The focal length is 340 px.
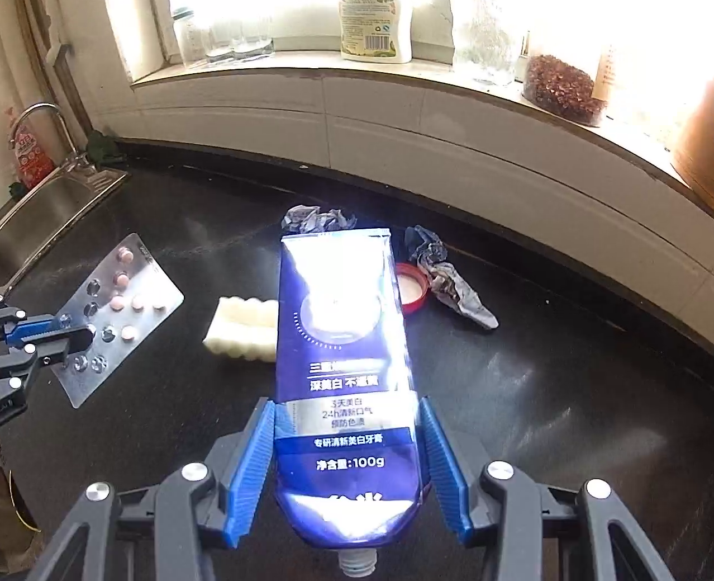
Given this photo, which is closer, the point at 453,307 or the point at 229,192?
the point at 453,307

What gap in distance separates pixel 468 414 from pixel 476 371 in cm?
3.8

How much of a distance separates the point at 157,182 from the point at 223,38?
0.866 feet

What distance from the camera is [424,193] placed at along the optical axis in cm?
35.2

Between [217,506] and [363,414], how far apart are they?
5.7cm

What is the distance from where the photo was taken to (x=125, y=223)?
1.402 ft

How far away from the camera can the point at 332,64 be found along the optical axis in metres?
0.31

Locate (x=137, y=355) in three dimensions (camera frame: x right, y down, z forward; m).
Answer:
(-0.213, 0.059, 0.282)

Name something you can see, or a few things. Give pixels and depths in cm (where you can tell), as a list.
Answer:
- blue toothpaste tube (343,358): 12.1 cm
- soap bottle (376,13)
- tap (68,134)
- pack (120,316): 17.8 cm
- window sill (402,76)

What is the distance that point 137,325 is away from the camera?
7.04 inches

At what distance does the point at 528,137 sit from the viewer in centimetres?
24.9

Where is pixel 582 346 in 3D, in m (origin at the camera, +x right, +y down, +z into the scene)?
(0.216, 0.048, 0.274)

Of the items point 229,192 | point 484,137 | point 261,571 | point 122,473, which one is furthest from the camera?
point 229,192

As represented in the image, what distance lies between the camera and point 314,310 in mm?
135

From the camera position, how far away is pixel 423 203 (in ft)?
1.14

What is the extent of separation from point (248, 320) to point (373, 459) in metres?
0.20

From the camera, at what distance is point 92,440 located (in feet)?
0.73

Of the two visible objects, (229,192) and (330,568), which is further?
(229,192)
